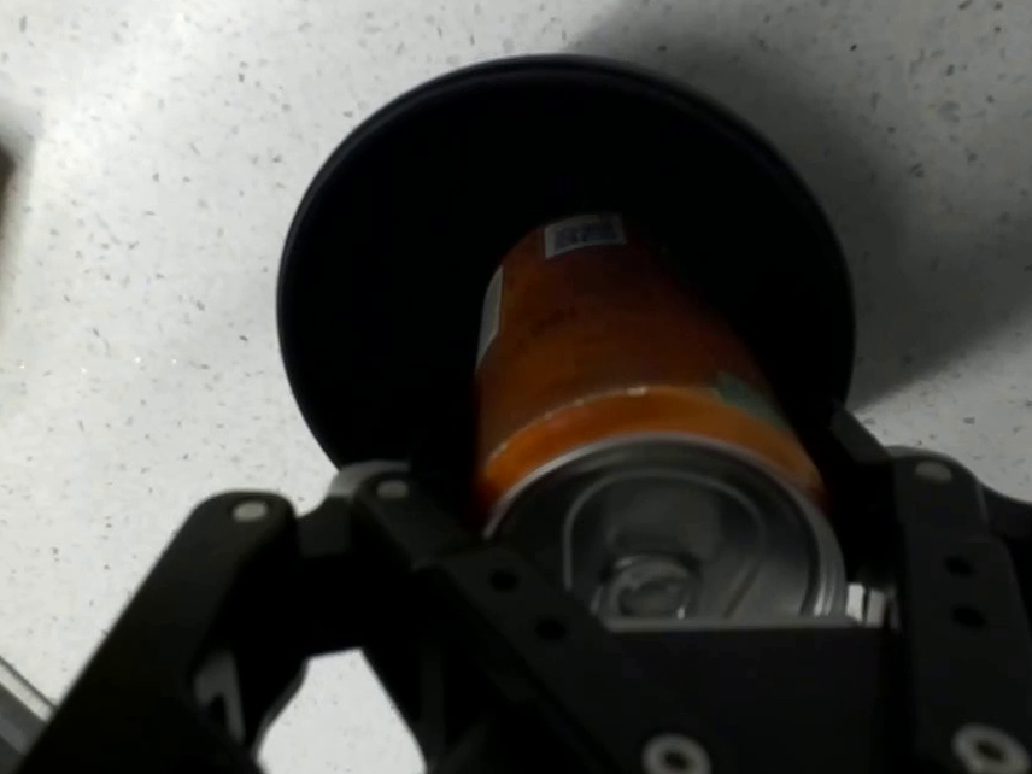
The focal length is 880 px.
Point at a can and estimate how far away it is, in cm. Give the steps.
Position in the image: (644, 458)
Edge pixels: (476, 423), (778, 410)
Apparent span = sqrt((778 - 476)^2 + (423 - 410)^2) = 302 px
Physical span ≈ 4.8 cm
Depth = focal length * physical span / apparent span = 880 * 4.8 / 302 = 14.0 cm
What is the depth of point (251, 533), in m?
0.112
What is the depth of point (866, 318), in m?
0.229
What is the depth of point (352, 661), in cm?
32.6
